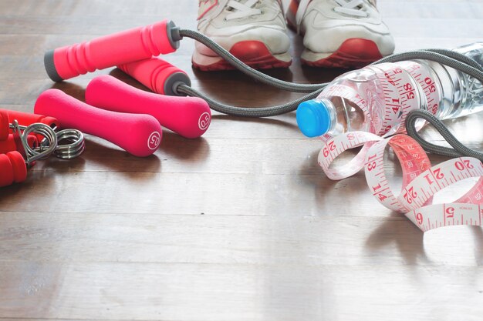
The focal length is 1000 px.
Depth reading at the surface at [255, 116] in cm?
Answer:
96.8
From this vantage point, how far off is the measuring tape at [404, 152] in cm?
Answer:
87.5
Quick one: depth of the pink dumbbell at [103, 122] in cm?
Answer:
90.2
